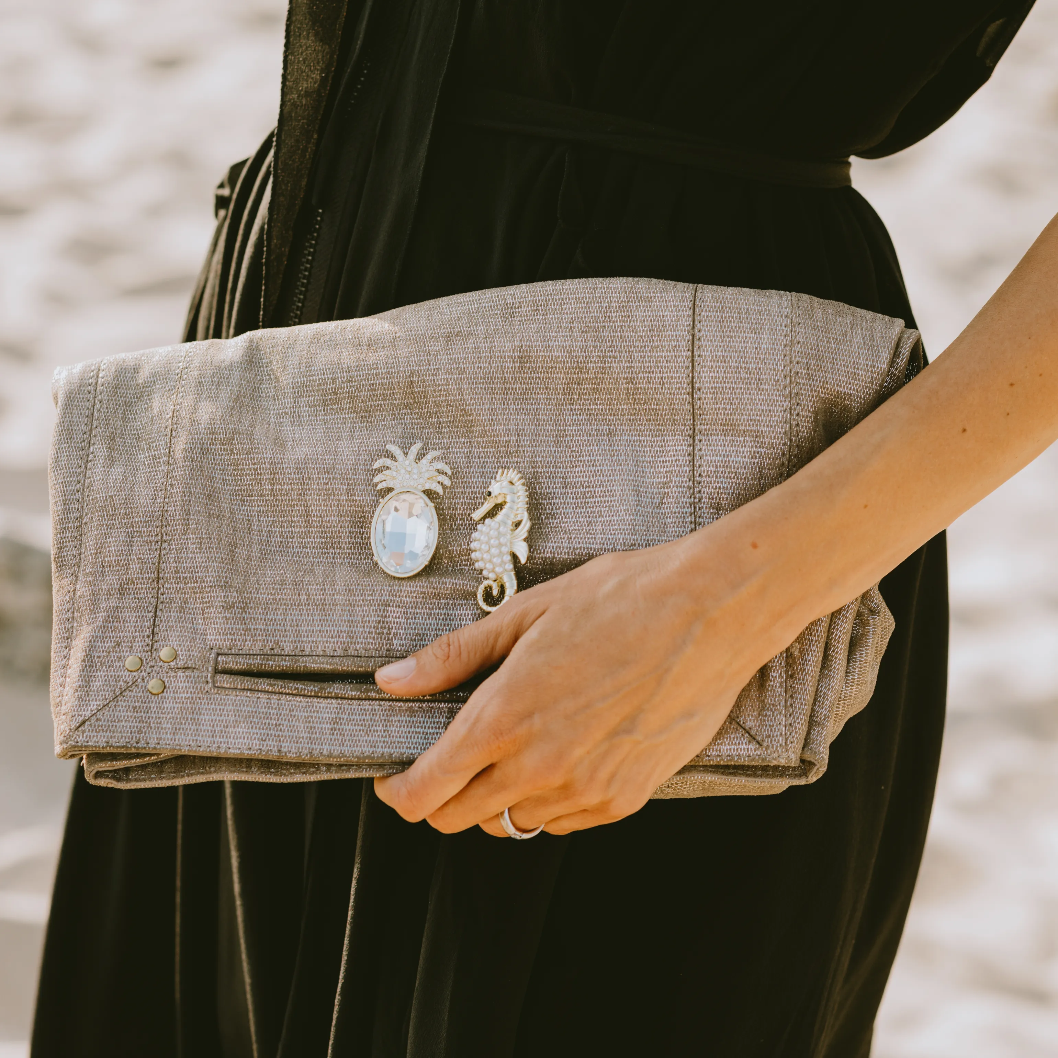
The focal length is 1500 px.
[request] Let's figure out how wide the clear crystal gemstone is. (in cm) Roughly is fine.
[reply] 2
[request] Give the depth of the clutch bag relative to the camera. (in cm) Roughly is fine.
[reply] 50
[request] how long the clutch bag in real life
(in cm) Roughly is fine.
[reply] 30
